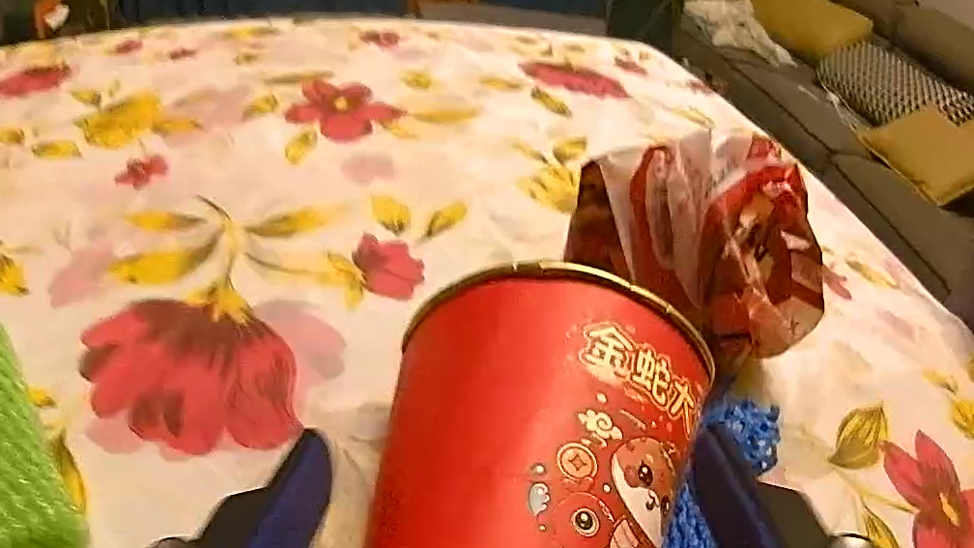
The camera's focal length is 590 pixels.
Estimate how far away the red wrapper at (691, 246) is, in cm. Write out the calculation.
True size ~ 7.8 cm
Edges: (670, 143), (718, 372)
Apparent size = sqrt((718 - 670)**2 + (372 - 143)**2) = 234 px
Depth = focal length * true size / apparent size = 590 * 7.8 / 234 = 19.7 cm
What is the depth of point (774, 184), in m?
0.194
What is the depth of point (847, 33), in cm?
204.8
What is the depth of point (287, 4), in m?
2.709
